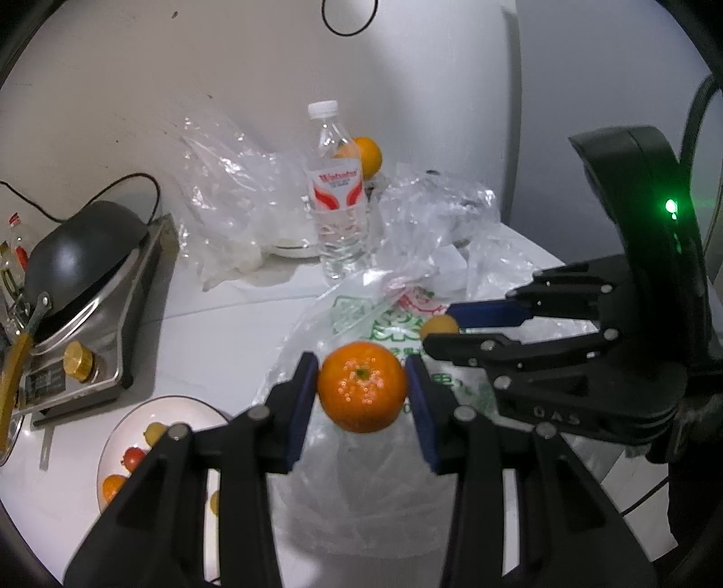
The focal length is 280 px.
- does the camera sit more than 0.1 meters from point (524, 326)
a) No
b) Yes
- b
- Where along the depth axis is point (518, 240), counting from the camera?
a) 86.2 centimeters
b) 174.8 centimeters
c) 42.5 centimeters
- c
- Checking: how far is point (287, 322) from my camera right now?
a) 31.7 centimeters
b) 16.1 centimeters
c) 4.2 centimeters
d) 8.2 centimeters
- a
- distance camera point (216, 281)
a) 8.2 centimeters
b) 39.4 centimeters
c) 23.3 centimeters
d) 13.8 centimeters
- b
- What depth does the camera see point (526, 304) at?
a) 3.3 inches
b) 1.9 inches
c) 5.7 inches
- c
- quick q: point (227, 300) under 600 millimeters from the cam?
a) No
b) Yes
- b
